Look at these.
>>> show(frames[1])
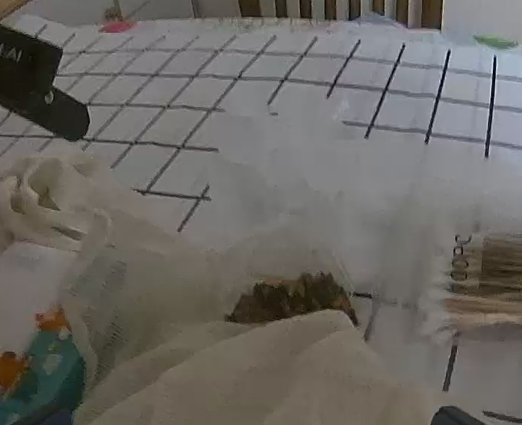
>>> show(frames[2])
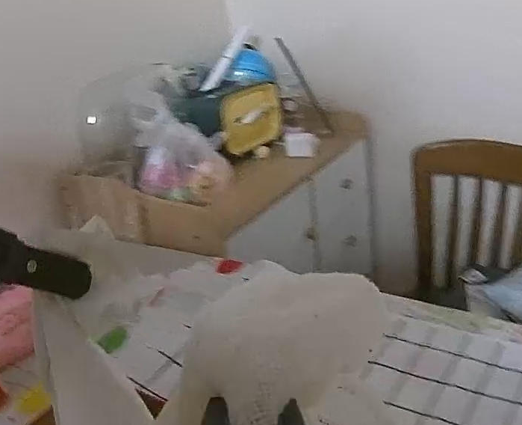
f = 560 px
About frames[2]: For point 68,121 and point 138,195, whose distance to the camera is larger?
Point 68,121.
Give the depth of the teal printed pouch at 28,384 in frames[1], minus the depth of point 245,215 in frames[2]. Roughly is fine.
-673 mm.
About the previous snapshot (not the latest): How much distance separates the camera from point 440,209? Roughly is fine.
~287 mm.
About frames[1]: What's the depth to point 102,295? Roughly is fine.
~235 mm.
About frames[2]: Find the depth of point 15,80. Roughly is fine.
~874 mm.
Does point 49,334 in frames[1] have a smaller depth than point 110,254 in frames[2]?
Yes.
